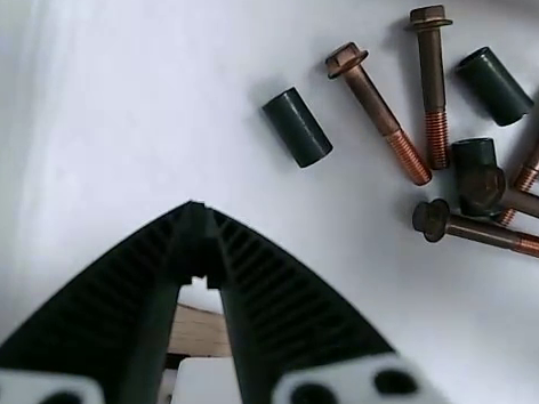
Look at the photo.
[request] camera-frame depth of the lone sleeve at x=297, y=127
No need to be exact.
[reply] 0.22m
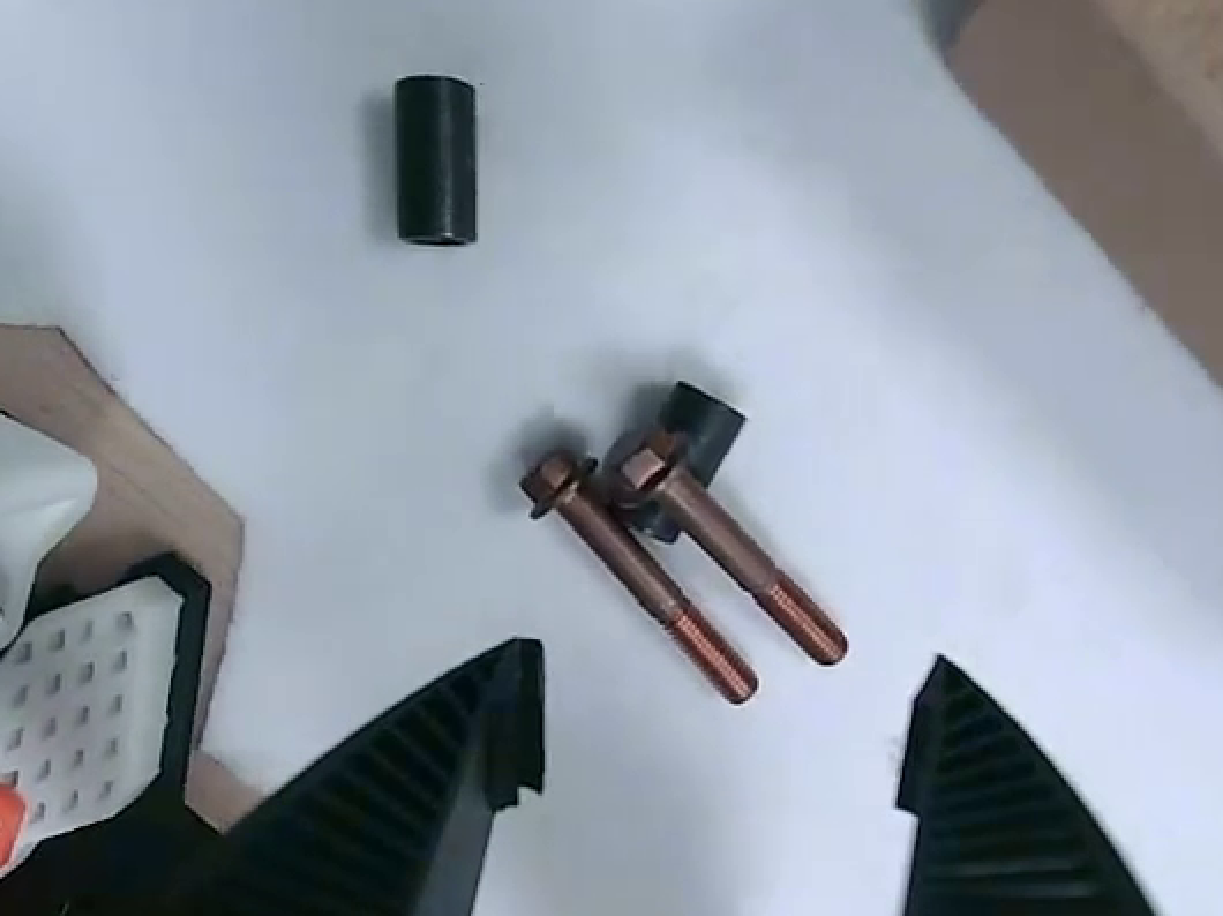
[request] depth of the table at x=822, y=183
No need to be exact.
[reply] 0.23m
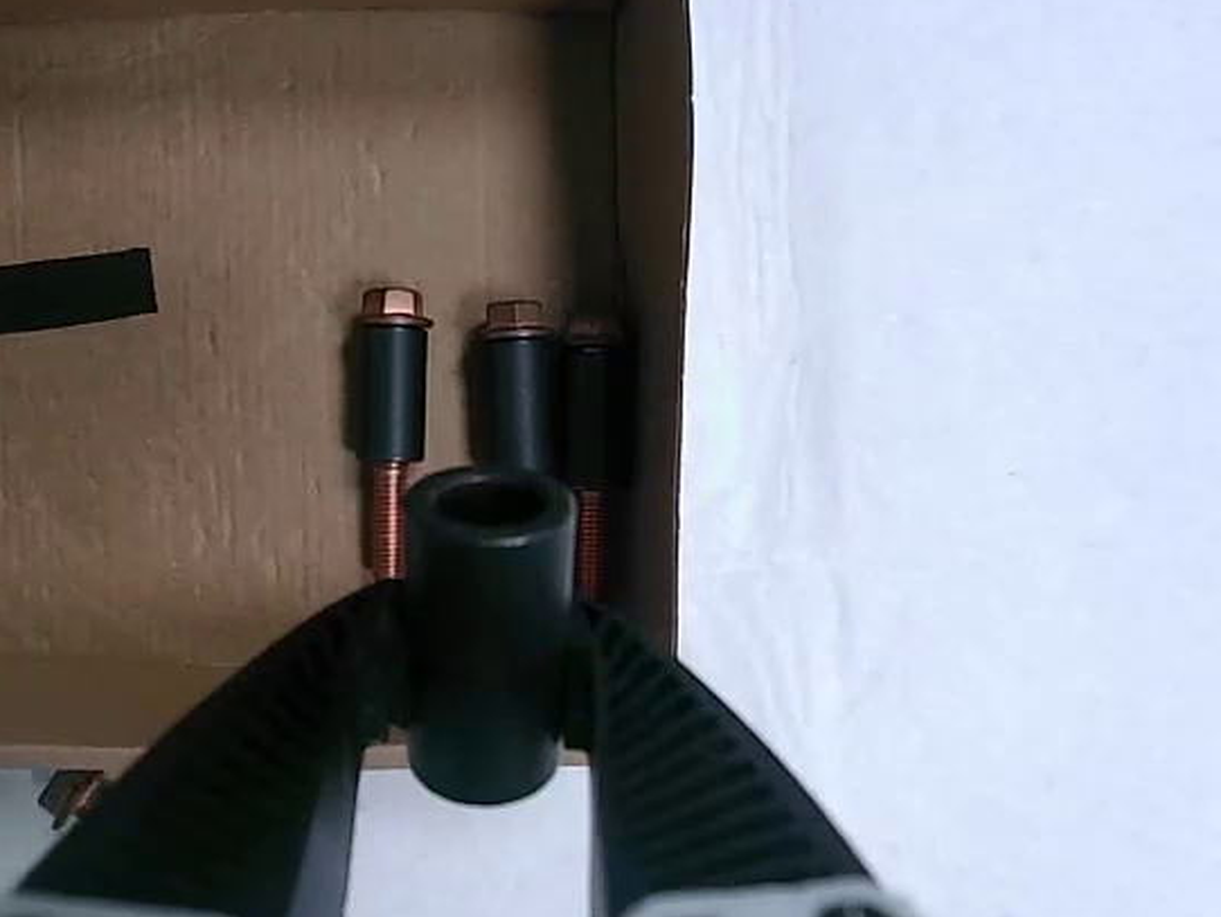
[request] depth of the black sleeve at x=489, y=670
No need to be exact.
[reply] 0.12m
